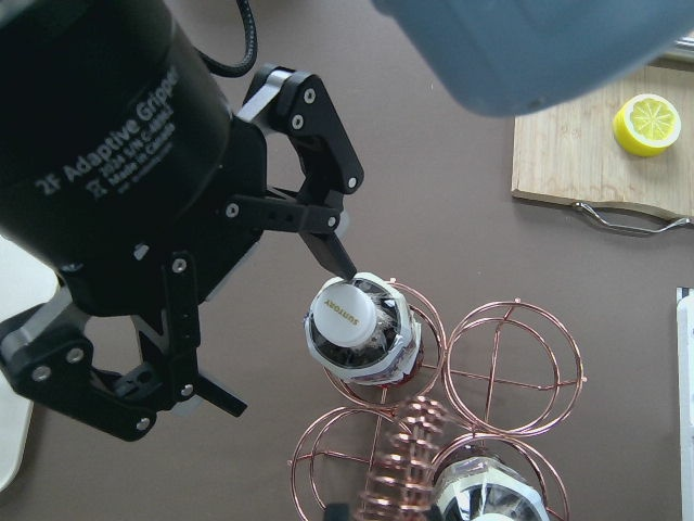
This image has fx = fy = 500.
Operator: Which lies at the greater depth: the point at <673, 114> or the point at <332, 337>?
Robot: the point at <673, 114>
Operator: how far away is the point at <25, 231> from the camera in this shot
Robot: 123 mm
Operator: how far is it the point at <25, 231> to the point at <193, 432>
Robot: 349 mm
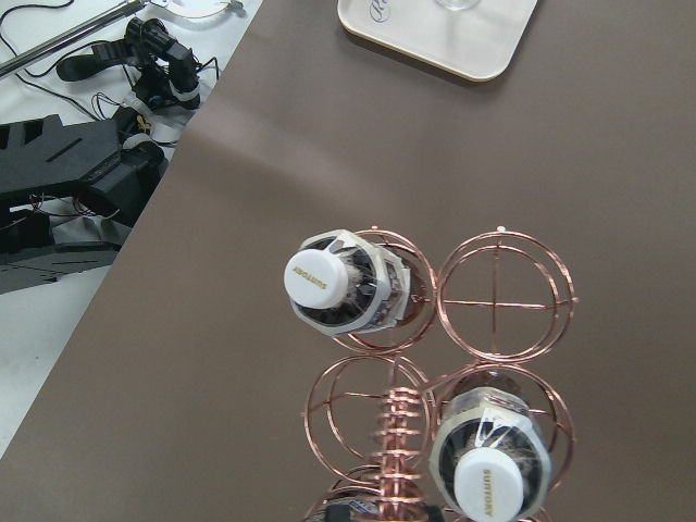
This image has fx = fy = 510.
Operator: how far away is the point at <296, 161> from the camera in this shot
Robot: 611 mm
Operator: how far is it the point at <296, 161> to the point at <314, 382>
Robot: 261 mm
